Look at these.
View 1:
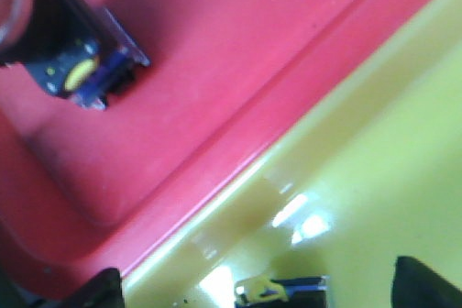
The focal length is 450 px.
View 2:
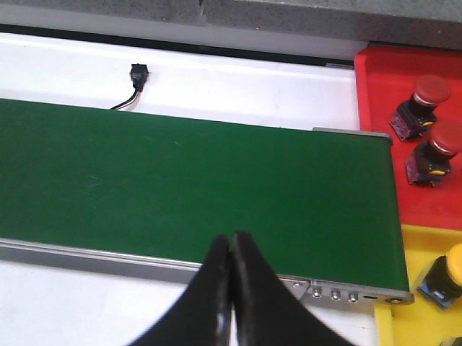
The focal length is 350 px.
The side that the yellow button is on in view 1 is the left.
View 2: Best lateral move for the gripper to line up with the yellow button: right.
